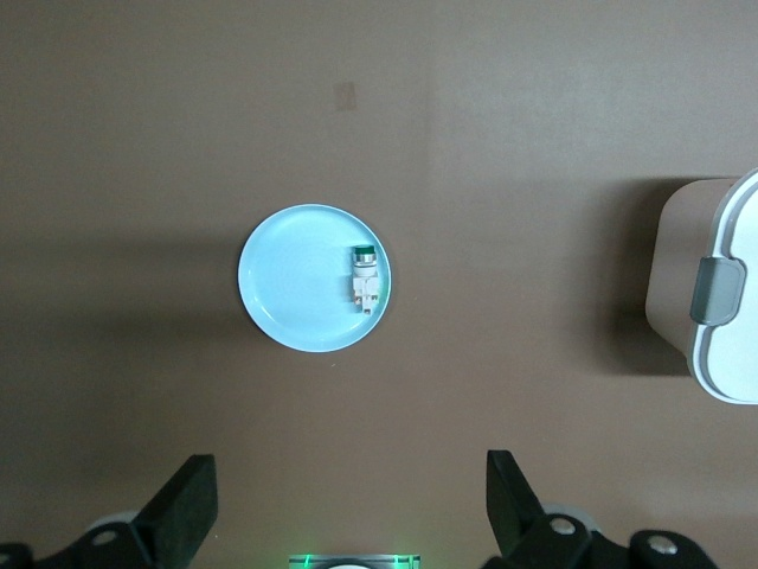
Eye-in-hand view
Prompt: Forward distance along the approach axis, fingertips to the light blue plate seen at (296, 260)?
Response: 40.8 cm more.

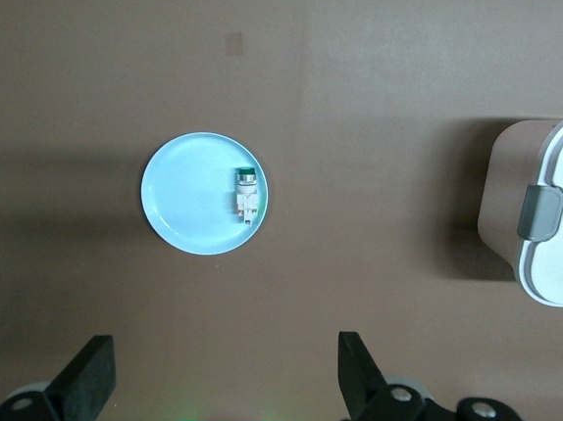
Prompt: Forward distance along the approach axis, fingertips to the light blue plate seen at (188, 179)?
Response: 40.7 cm more.

